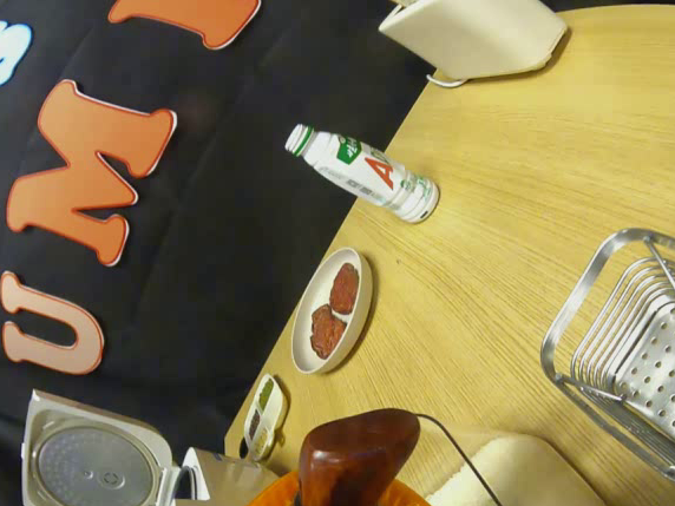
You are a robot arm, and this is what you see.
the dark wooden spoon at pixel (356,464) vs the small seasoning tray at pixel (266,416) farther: The small seasoning tray.
